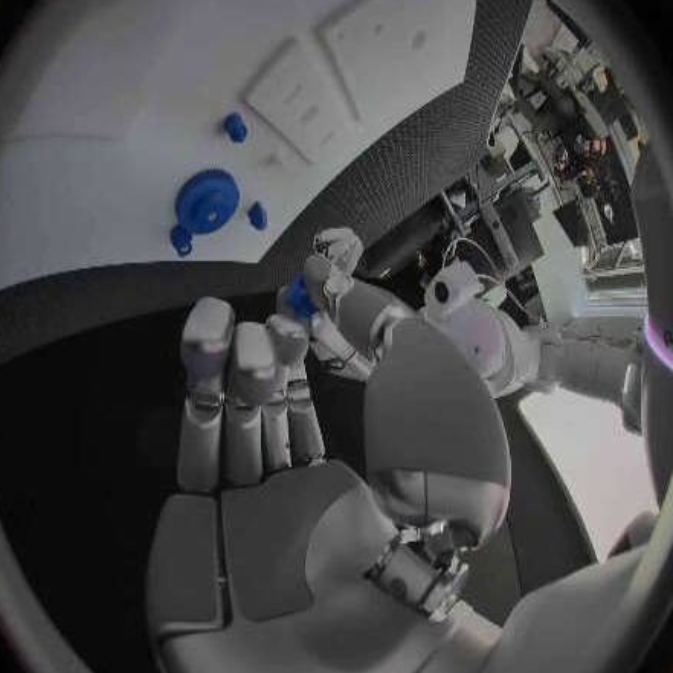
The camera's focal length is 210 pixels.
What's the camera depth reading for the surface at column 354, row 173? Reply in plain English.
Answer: From where the picture was taken, the surface at column 354, row 173 is about 27.2 cm away.
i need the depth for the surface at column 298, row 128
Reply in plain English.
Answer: The range from the camera to the surface at column 298, row 128 is 14.5 cm.
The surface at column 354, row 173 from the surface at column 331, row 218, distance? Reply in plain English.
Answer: The surface at column 354, row 173 and the surface at column 331, row 218 are 10.1 cm apart.
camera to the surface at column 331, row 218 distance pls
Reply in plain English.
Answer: The z-distance from the camera to the surface at column 331, row 218 is 36.4 cm.
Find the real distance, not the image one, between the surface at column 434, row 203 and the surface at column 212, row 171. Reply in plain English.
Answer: A string stretched from the surface at column 434, row 203 to the surface at column 212, row 171 would measure 134.5 cm.
